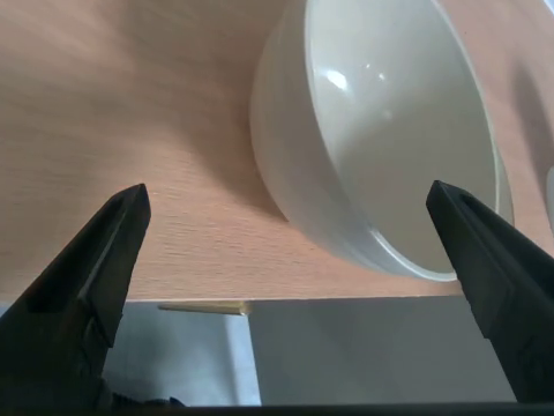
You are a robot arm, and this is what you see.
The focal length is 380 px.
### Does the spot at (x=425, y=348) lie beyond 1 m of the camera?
No.

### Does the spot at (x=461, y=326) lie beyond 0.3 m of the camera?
Yes.

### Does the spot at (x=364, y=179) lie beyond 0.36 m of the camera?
No.

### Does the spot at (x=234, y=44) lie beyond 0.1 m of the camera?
Yes.

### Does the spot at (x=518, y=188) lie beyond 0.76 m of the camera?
No.

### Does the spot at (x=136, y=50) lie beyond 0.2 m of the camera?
No.

